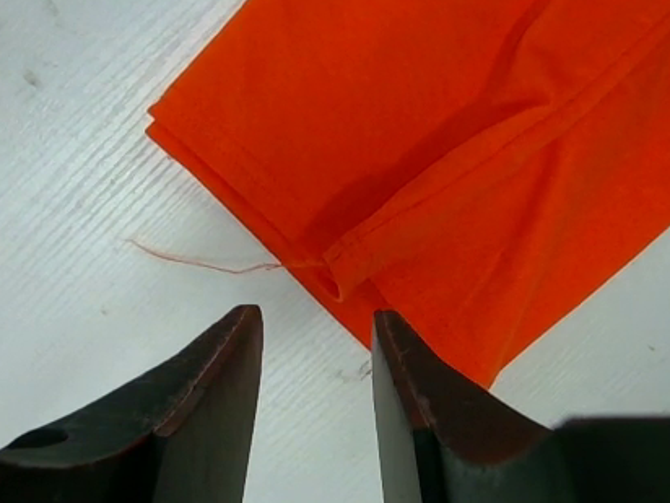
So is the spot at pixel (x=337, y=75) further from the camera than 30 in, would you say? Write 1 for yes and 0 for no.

0

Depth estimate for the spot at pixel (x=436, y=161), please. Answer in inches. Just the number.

10.0

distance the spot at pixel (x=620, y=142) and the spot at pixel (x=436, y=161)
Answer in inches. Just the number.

3.6

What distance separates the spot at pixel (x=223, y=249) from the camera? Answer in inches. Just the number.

11.0

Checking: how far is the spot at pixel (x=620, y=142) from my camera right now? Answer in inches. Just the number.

11.0

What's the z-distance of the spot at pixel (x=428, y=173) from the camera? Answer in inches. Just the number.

9.9

